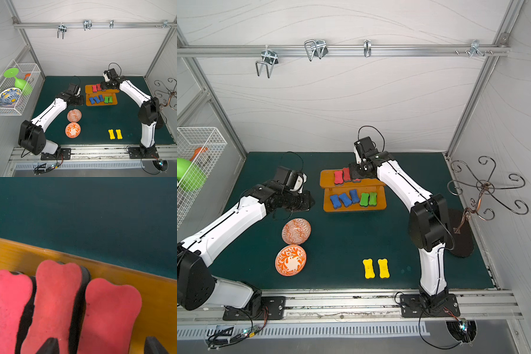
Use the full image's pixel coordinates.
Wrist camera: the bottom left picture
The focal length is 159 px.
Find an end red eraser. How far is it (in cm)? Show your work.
Position in the image: (107, 324)
Opposite edges: (80, 337), (129, 346)
Size in pixels = √((129 - 80)² + (346 - 337)²) = 50 px
Real size ≈ 3.2 cm
Distance = focal length × real size / size in pixels = 159 × 3.2 / 50 = 10.2 cm
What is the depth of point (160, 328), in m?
0.115
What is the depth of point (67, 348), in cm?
10.5
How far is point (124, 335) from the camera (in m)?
0.099
